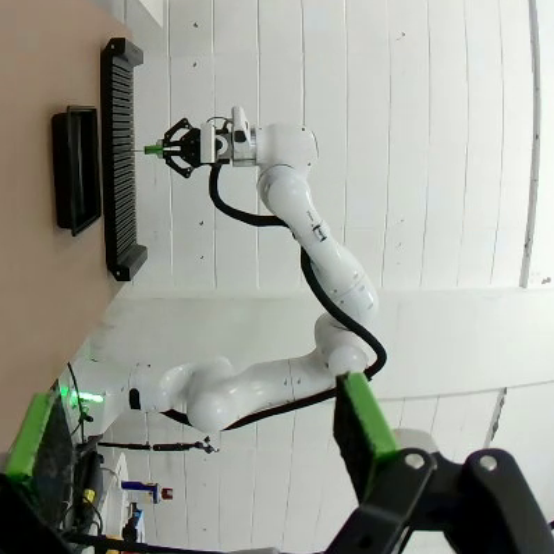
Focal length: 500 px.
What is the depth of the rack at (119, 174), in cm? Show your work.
Real size ≈ 47.9 cm
Edge pixels: (120, 38), (125, 281)
Size in the image = √((125 − 120)² + (281 − 38)²) = 243 px
Distance from the camera = focal length × real size ÷ size in the image = 500 × 47.9 ÷ 243 = 98.6 cm
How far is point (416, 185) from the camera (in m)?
2.022
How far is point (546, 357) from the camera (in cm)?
215.2
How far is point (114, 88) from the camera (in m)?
0.919
